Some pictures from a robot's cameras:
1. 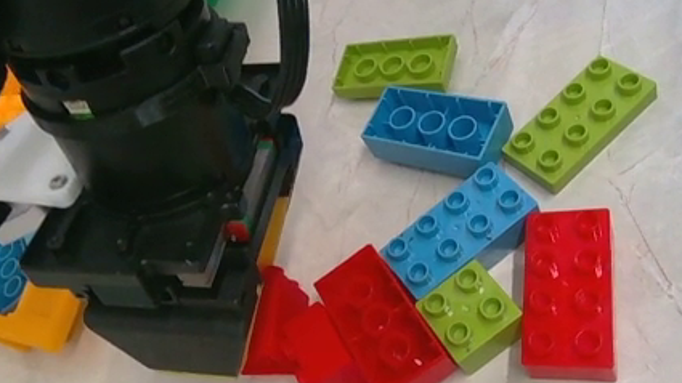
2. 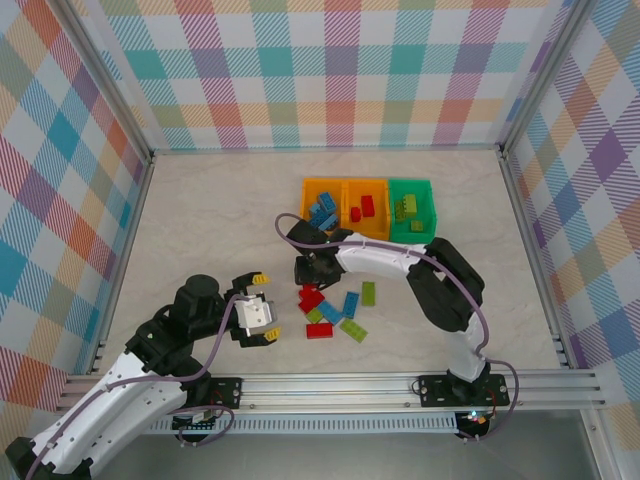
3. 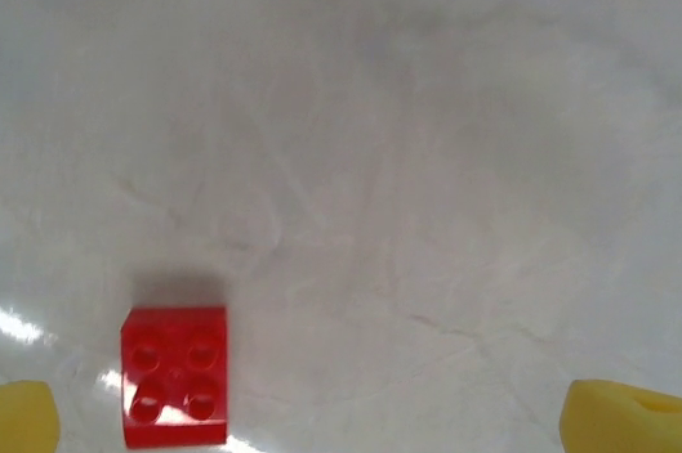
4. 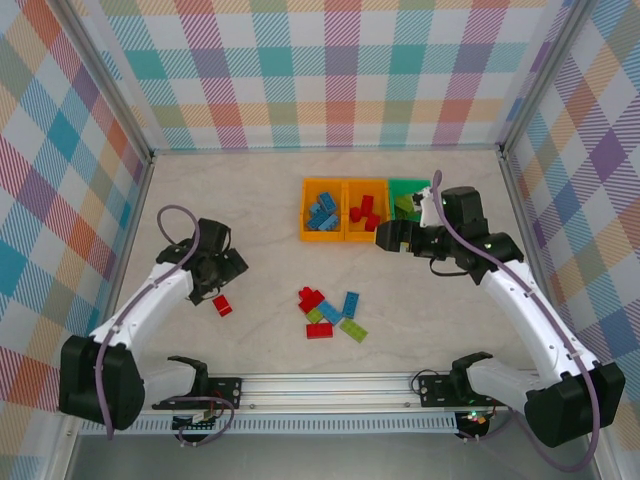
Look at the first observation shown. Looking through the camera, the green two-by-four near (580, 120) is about twenty-eight centimetres away.
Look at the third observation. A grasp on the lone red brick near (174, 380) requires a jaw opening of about three centimetres.
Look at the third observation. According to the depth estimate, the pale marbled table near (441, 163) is eighteen centimetres from the camera.
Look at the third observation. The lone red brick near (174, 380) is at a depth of fifteen centimetres.
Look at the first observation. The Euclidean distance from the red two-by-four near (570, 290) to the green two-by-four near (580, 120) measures eight centimetres.
